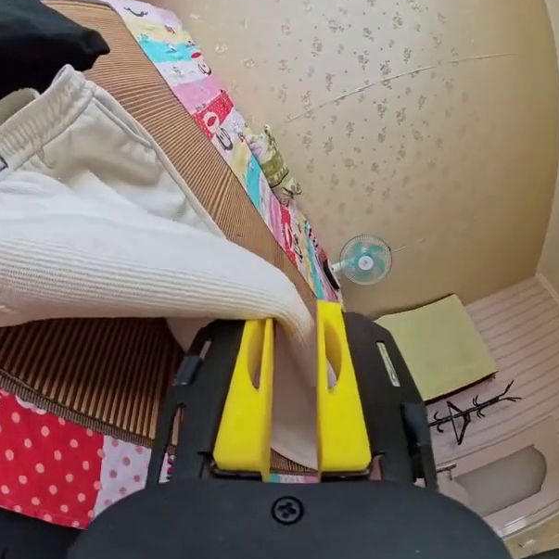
[request] Does the fan measure narrower than 60 cm? True or false?
[reply] true
[request] Please say which way the fan must be moved horizontally for it to be centred in this photo.
[reply] left
